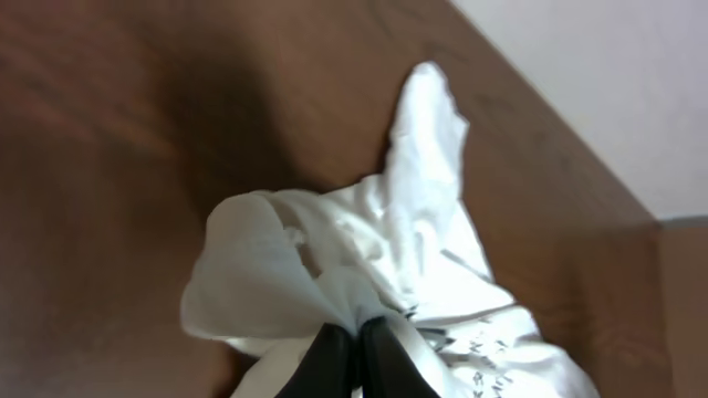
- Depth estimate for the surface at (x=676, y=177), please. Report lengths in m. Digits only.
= 0.685
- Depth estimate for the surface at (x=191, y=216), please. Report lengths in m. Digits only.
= 0.220
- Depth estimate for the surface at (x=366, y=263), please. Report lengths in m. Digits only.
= 0.273
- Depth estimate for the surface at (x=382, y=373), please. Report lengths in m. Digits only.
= 0.061
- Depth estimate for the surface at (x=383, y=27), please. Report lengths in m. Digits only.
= 0.359
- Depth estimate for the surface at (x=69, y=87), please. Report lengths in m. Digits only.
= 0.193
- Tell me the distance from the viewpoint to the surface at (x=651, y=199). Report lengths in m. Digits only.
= 0.771
